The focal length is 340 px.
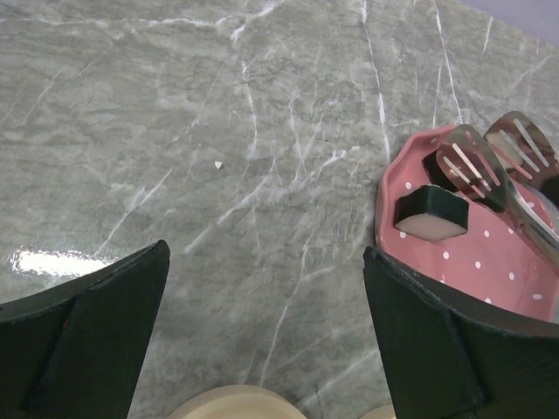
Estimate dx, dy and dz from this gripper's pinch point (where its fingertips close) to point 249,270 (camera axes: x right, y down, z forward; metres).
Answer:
(-0.014, 0.022, 0.085)

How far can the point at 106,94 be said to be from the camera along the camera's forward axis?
0.231 m

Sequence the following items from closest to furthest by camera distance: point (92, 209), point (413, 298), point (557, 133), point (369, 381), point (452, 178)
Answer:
1. point (413, 298)
2. point (92, 209)
3. point (369, 381)
4. point (452, 178)
5. point (557, 133)

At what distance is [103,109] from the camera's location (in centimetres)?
22.8

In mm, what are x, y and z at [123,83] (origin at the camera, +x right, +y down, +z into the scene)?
(-108, -90, 237)

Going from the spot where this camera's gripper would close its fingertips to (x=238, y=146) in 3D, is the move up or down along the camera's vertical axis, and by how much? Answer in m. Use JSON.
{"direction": "up", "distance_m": 0.067}

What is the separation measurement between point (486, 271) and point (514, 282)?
0.111 feet

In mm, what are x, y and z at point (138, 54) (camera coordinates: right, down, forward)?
(-101, -114, 246)

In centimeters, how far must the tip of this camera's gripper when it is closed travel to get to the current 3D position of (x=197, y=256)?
9.0

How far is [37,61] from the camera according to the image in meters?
0.221

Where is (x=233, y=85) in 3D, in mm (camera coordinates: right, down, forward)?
(-35, -98, 266)

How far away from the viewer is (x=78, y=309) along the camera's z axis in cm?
8.4

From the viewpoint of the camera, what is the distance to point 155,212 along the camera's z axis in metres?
0.223

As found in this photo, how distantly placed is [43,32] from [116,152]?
96mm

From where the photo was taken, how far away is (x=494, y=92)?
1.247 ft

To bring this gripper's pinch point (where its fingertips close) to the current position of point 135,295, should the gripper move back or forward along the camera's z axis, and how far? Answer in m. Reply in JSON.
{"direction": "back", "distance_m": 0.032}

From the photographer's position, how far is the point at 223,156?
249 millimetres

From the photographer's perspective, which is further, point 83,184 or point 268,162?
point 268,162

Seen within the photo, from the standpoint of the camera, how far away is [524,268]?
0.312 m

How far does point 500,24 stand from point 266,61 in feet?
1.091

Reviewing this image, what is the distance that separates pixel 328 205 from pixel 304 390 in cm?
13.3

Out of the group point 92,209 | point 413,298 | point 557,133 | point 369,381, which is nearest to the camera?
point 413,298

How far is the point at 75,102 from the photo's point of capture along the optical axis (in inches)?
8.76

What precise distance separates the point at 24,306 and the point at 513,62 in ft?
1.692

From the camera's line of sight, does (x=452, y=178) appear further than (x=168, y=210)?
Yes

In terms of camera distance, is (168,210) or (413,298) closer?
(413,298)

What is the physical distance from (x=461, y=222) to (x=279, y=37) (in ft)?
0.692
